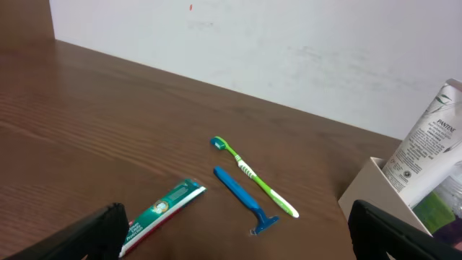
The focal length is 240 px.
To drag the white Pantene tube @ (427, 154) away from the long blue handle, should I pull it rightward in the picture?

yes

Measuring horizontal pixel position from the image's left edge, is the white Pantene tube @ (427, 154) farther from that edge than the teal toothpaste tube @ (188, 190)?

yes

